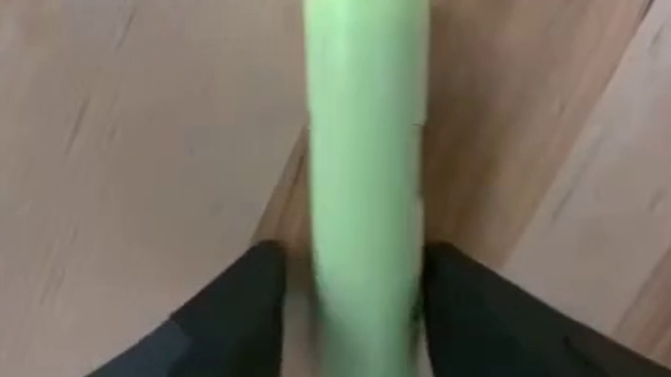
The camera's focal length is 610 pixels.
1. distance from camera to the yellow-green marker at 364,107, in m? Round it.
around 0.08 metres
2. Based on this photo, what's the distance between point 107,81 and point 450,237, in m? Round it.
around 0.06 metres
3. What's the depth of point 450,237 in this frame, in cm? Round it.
around 10 centimetres
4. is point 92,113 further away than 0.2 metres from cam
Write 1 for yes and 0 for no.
0
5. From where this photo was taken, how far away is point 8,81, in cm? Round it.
around 9 centimetres
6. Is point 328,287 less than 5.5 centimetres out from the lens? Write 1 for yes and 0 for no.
0
